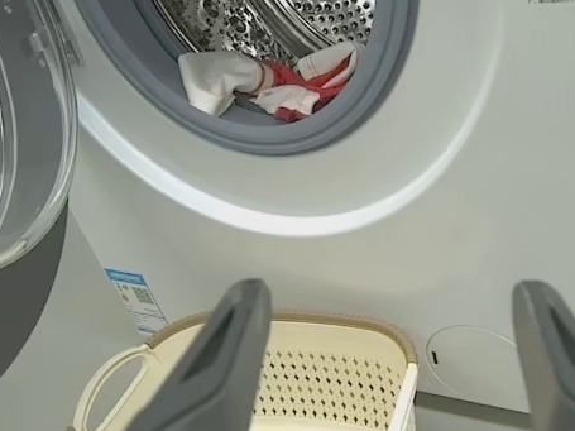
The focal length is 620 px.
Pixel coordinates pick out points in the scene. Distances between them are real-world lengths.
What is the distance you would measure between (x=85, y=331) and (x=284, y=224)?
44.5 centimetres

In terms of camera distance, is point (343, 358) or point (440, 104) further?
point (343, 358)

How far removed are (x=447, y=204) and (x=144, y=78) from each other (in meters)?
0.293

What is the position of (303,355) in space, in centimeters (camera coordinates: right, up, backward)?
(1.6, -13.7, -61.1)

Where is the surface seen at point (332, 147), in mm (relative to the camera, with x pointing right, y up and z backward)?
(38, 56, -512)

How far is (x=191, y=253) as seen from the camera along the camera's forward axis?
0.655m

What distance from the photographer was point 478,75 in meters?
0.407

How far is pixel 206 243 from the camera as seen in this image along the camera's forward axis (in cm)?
63.2

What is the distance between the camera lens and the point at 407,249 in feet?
1.679

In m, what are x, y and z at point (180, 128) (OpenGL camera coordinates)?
(-0.096, 0.079, -0.588)

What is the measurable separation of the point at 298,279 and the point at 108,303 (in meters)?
0.431

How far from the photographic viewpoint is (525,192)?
0.425 metres

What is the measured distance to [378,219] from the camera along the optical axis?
50.8 cm

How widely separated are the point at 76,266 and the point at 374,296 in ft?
2.025

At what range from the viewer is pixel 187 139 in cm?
59.0

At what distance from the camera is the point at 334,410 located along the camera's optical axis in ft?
2.037

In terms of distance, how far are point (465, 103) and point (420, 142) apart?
0.050m

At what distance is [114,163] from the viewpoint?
63.1 cm

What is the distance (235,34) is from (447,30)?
0.299 meters
